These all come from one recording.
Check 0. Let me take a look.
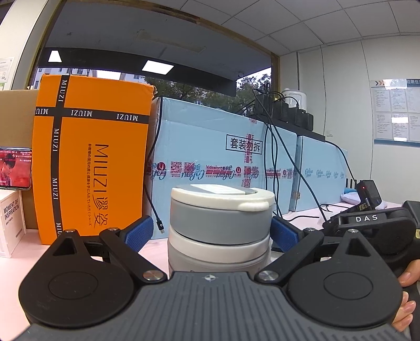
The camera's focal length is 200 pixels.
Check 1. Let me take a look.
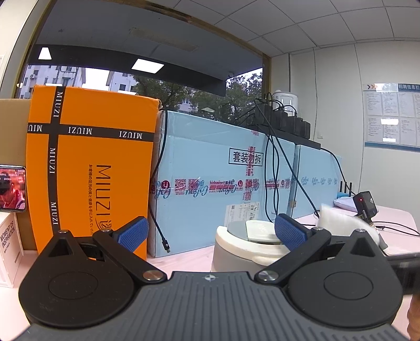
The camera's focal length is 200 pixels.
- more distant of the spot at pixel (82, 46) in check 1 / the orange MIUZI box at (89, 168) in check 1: The spot at pixel (82, 46) in check 1.
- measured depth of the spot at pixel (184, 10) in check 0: 1.9 metres.
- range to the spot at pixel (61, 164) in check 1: 0.2 metres.
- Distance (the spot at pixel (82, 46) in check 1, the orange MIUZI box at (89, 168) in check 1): 3.9 metres.
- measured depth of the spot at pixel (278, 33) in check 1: 2.2 metres.
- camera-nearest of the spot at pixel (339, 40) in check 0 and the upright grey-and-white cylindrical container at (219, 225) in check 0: The upright grey-and-white cylindrical container at (219, 225) in check 0.
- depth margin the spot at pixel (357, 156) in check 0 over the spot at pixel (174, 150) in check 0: 1.5 metres.
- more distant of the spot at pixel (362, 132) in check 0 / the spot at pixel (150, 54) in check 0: The spot at pixel (150, 54) in check 0.
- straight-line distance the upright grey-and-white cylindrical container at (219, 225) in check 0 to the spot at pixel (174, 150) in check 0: 0.3 metres.
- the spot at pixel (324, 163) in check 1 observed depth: 0.8 metres.
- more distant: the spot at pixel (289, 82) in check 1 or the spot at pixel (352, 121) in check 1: The spot at pixel (289, 82) in check 1.
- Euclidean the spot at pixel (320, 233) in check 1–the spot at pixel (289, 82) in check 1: 3.2 metres.
